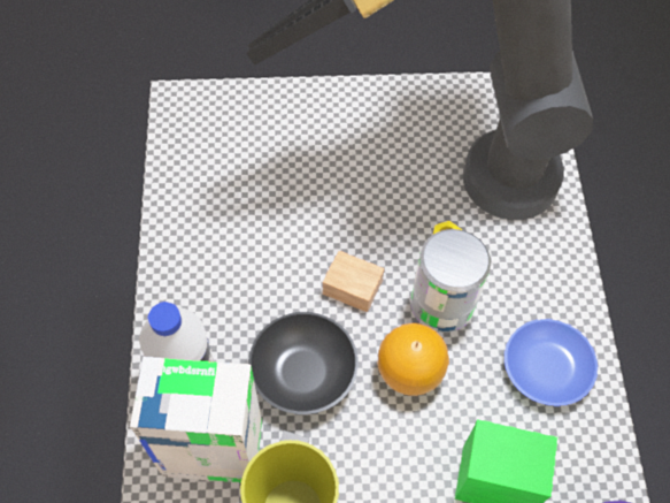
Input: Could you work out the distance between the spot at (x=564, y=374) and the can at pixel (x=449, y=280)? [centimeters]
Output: 18.4 cm.
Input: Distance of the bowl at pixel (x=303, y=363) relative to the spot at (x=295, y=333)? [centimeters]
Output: 3.5 cm.
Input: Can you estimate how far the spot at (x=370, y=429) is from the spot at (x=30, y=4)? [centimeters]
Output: 194.4 cm.
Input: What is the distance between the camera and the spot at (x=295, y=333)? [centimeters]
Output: 92.0 cm.
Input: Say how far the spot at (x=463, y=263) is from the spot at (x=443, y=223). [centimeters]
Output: 14.0 cm.
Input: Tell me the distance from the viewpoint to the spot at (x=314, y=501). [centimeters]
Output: 83.7 cm.
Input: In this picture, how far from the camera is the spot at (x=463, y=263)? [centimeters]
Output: 85.6 cm.
